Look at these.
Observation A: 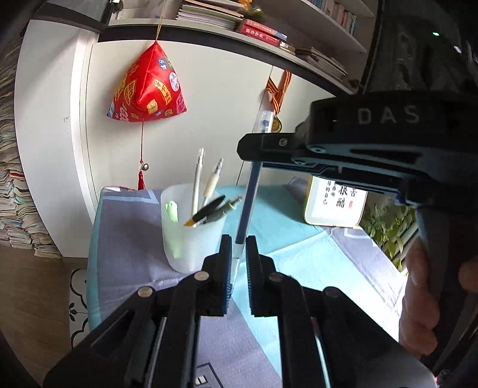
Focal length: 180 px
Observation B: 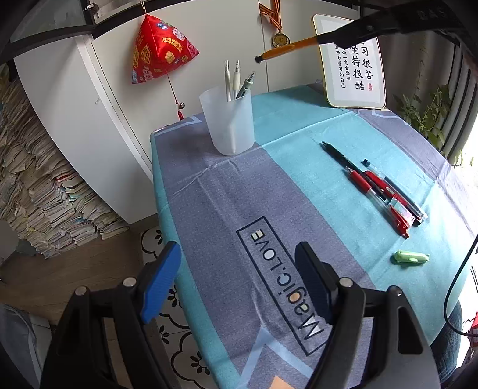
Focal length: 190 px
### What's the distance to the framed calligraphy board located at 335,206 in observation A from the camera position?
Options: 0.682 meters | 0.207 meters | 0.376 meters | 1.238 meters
0.376 meters

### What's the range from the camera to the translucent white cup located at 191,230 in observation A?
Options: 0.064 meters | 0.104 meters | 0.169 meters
0.169 meters

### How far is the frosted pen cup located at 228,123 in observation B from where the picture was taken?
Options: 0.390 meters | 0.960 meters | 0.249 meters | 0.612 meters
0.249 meters

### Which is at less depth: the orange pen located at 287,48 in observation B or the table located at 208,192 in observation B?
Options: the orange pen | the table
the orange pen

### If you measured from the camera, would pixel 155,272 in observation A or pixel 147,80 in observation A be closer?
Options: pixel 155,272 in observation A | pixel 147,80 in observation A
pixel 155,272 in observation A

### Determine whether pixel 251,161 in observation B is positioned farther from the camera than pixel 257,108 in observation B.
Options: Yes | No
No

